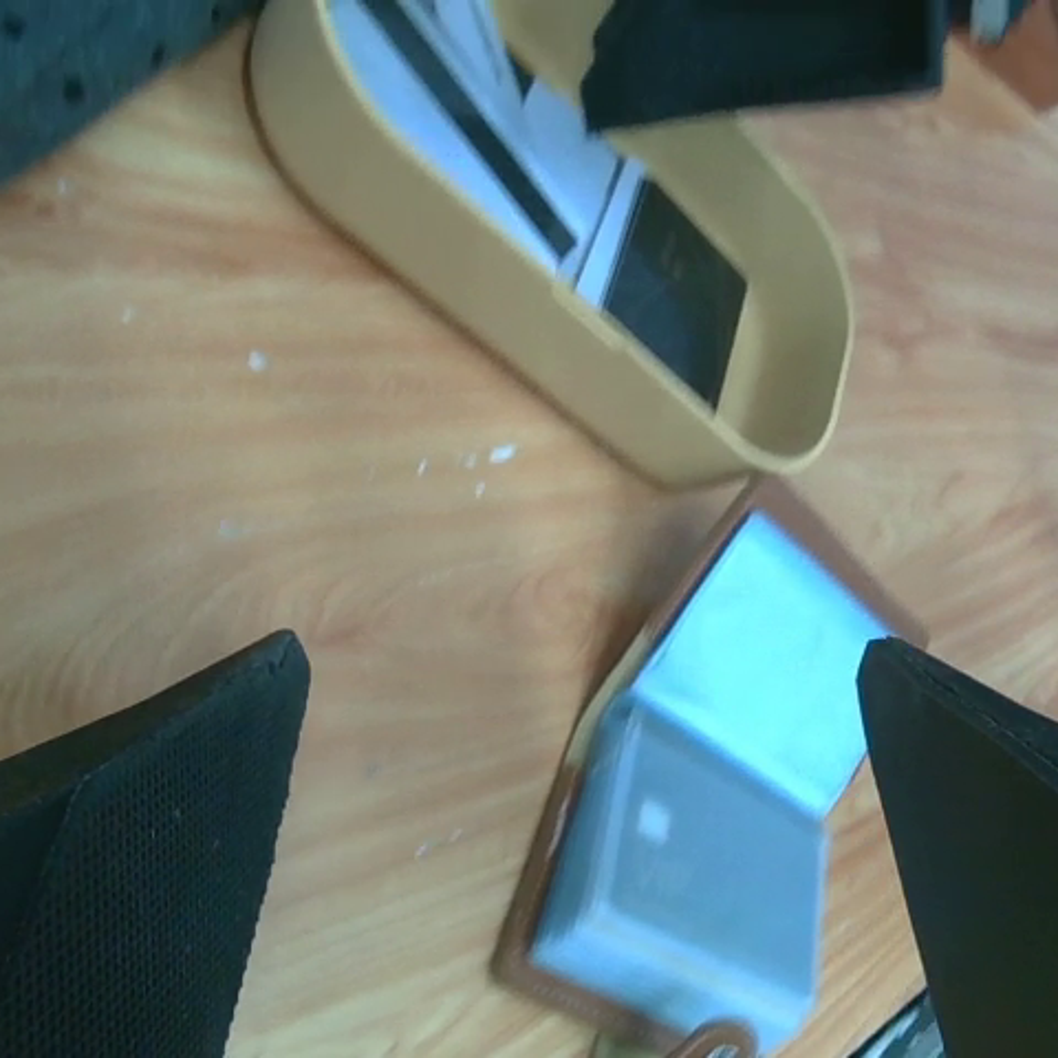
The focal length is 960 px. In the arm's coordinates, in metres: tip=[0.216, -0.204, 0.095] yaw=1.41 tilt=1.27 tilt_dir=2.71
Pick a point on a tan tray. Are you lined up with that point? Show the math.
Tan tray: at (349, 159)
Going straight down, the gripper lands at: (325, 704)
Offset right in the image ≈ -0.021 m, after correcting for the viewing angle (in raw pixels, the point is right of the landing spot)
Offset up in the image ≈ 0.120 m
Image right, in the arm's axes = (cos(yaw), sin(yaw)) = (cos(1.41), sin(1.41)) = (0.160, 0.987)
Image up, in the arm's axes = (-sin(yaw), cos(yaw)) = (-0.987, 0.160)
Move = offset right × image right + offset up × image up = -0.021 × (0.160, 0.987) + 0.120 × (-0.987, 0.160) = (-0.122, -0.002) m
Goal = tip + move = (0.216, -0.204) + (-0.122, -0.002) = (0.094, -0.206) m
Length of the move = √((-0.122)² + (-0.002)²) = 0.122 m
Lined up (within 0.02 m)? 0.122 ≥ 0.02, so no
